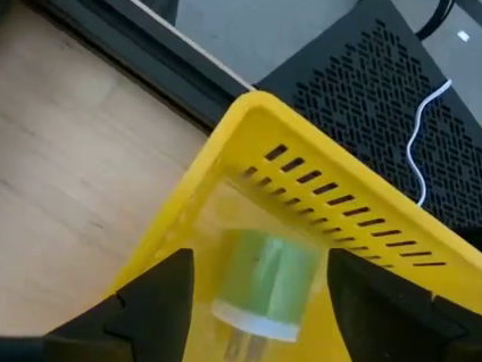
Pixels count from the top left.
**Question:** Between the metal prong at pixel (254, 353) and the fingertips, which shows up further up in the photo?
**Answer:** In the photo, the fingertips appear further up.

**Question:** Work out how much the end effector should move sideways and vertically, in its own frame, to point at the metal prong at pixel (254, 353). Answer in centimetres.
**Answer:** The gripper should go 0.1cm to the right and 5.4cm down.

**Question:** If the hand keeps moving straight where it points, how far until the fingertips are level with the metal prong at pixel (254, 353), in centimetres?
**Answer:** Around 2.0cm to go.

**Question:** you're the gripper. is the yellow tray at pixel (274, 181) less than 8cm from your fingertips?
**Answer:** Yep

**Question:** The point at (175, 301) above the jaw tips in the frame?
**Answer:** Nope.

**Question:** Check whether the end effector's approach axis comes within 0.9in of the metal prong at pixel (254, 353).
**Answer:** Nope

